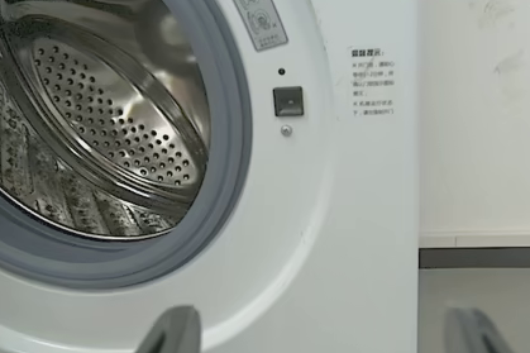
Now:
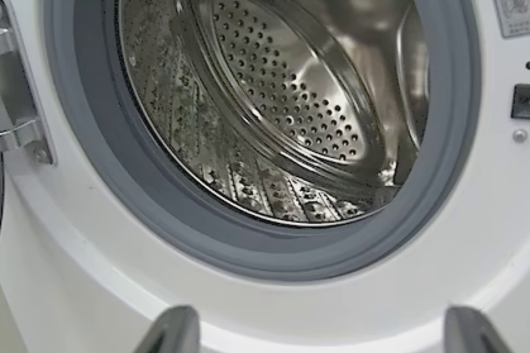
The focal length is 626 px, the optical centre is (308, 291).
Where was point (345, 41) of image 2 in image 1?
[162, 75]
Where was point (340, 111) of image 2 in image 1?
[169, 140]
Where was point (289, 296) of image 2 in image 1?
[121, 301]
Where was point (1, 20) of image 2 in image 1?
out of view
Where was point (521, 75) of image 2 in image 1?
[277, 80]
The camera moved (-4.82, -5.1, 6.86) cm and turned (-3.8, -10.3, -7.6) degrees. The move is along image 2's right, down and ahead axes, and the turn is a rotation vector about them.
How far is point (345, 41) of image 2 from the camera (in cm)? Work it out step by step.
Same point in image 1: (162, 75)
Lens distortion: small
Without the rotation = (162, 75) rotated by (3.8, 10.3, 7.6) degrees = (307, 22)
Shift in x = 307 - 345 = -38 px
Pixels from centre = 307 - 308 = -1 px
Depth = (focal length · move right - pixels from centre · move ahead) / shift = (626 · (-4.82) - (-1) · 6.86) / (-38) = (-3017.32 - (-6.86)) / (-38) = -3010.46 / (-38) = 79.2 cm
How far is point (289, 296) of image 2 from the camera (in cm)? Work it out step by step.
Same point in image 1: (121, 301)
Lens distortion: small
Without the rotation = (121, 301) rotated by (3.8, 10.3, 7.6) degrees = (241, 243)
Shift in y = 243 - 296 = -53 px
Pixels from centre = 243 - 291 = -48 px
Depth = (focal length · move down - pixels from centre · move ahead) / shift = (626 · (-5.1) - (-48) · 6.86) / (-53) = (-3192.6 - (-329.28)) / (-53) = -2863.32 / (-53) = 54.0 cm
